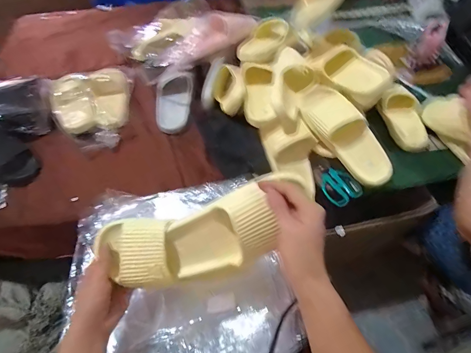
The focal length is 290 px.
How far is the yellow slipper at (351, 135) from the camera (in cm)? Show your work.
Edge pixels: (308, 89), (387, 181)
Actual span parallel to the image plane ≈ 27.3 cm
Apparent span = √((387 − 308)² + (181 − 89)²) = 121 px
Distance from the camera = focal length × actual span / apparent span = 290 × 27.3 / 121 = 65.4 cm
